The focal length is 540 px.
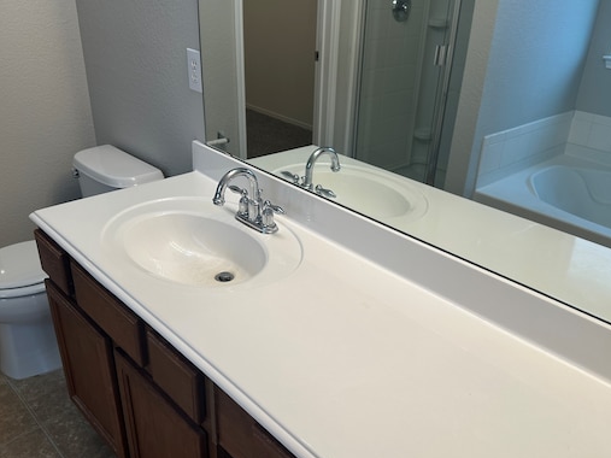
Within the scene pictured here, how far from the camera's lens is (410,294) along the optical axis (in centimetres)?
119

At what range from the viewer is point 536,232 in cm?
109

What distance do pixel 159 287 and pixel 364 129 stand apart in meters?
0.68

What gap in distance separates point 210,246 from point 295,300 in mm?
490

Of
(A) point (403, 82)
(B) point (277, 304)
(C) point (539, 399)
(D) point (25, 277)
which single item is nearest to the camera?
(C) point (539, 399)

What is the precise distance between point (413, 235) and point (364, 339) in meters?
0.31

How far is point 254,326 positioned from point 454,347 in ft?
1.27

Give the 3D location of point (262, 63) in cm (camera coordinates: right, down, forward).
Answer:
(-13, -51, 167)

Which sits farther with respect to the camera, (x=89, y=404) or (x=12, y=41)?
(x=12, y=41)

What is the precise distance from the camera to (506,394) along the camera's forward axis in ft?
2.97

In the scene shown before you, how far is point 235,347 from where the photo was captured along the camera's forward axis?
100 cm

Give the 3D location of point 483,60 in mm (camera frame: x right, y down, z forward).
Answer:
(380, -357, 1147)

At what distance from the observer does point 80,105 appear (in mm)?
2423

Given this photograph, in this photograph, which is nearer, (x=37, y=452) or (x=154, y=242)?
(x=154, y=242)

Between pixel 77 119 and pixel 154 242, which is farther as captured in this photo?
pixel 77 119

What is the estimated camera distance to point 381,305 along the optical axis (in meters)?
1.14

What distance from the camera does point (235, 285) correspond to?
1.21m

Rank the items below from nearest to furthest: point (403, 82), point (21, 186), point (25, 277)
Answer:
point (403, 82), point (25, 277), point (21, 186)

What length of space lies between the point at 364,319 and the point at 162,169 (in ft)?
4.33

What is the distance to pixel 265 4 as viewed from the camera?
1.60 metres

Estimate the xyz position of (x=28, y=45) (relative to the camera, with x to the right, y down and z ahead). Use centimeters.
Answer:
(-109, -73, 220)

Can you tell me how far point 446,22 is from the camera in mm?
1194

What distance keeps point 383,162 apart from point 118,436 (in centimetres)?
103
